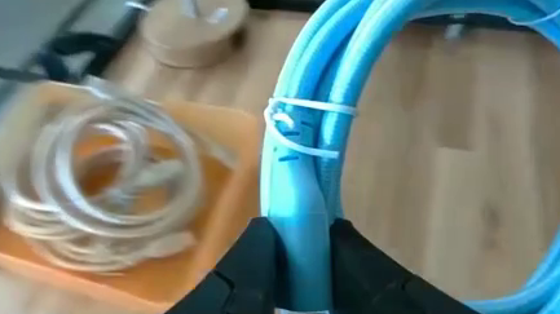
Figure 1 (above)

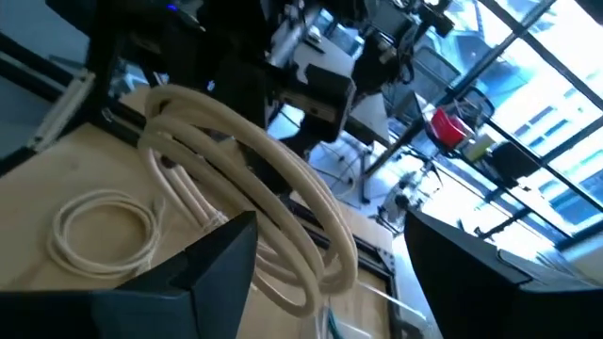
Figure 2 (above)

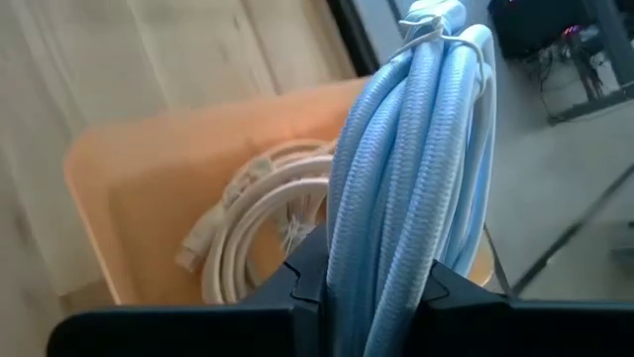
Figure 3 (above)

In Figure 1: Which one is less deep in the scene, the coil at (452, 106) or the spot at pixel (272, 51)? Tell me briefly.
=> The coil at (452, 106) is nearer the lens.
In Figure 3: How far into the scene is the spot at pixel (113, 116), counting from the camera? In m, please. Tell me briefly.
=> 0.210 meters or so.
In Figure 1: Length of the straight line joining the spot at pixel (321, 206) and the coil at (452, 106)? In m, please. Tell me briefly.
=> approx 0.413 meters
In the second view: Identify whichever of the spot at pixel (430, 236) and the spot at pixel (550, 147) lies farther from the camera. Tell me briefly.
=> The spot at pixel (550, 147).
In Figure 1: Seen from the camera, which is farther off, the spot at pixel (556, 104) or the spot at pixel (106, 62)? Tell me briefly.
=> It's the spot at pixel (106, 62).
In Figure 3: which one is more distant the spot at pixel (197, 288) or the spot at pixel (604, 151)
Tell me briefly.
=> Looks like the spot at pixel (604, 151).
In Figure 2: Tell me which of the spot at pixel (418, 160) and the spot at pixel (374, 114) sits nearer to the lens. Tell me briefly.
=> I'd say the spot at pixel (374, 114).
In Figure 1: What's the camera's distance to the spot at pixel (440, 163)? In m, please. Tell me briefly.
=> Looks like 0.419 meters.
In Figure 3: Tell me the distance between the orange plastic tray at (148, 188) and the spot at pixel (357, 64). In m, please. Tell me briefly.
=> roughly 0.230 meters
